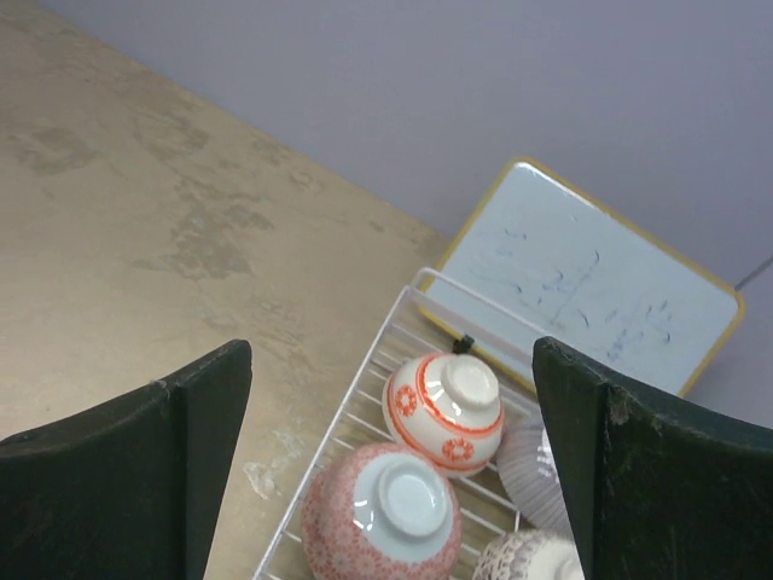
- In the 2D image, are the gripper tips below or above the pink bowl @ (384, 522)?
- Above
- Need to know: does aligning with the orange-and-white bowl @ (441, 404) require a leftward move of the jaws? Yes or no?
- No
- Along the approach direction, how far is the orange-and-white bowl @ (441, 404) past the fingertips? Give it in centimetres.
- Approximately 8.7 cm
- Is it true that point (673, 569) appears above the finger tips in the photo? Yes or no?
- No
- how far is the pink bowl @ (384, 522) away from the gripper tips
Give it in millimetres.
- Approximately 183 mm
